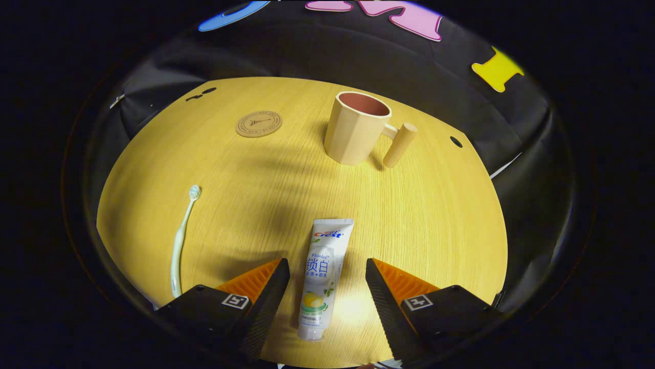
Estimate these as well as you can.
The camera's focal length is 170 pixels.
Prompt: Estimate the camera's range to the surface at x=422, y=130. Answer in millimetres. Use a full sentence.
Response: The surface at x=422, y=130 has a depth from the camera of 364 millimetres.

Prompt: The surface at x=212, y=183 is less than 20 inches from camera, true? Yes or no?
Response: Yes.

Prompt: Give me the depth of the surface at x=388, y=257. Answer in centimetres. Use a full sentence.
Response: The estimated depth of the surface at x=388, y=257 from the camera is 17.5 centimetres.

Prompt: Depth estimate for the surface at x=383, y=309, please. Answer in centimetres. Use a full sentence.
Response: The surface at x=383, y=309 sits 7.6 centimetres from the camera.

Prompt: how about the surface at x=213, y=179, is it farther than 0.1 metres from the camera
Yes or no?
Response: Yes.

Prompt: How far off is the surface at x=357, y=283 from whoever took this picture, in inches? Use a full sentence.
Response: From where the picture was taken, the surface at x=357, y=283 is about 6.0 inches away.

